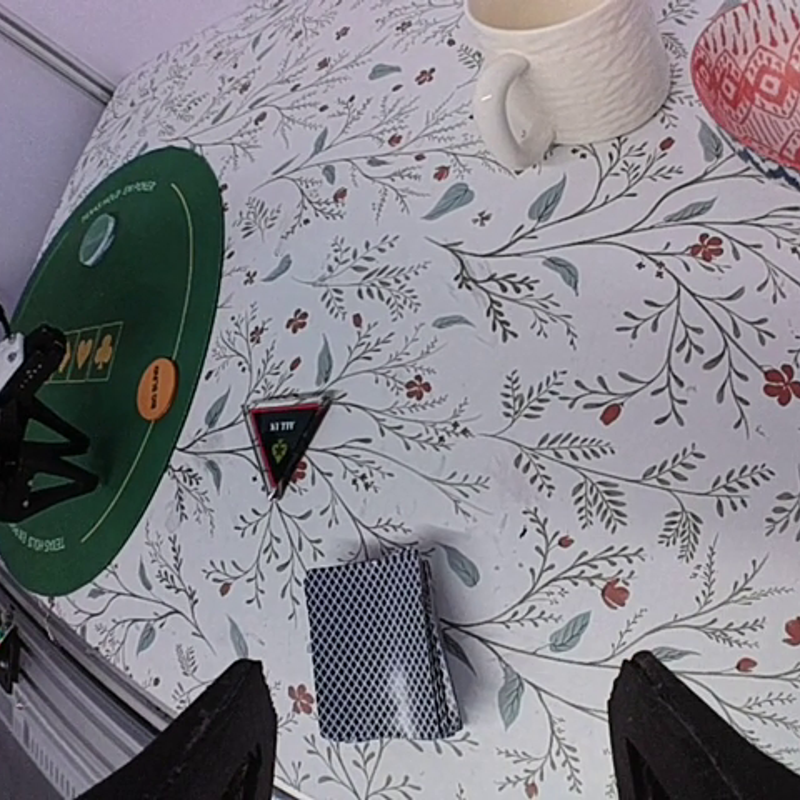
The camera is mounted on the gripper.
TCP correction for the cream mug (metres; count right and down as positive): [0.067, -0.126]
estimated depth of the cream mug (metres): 0.237
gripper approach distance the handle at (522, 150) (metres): 0.236
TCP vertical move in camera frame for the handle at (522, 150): up
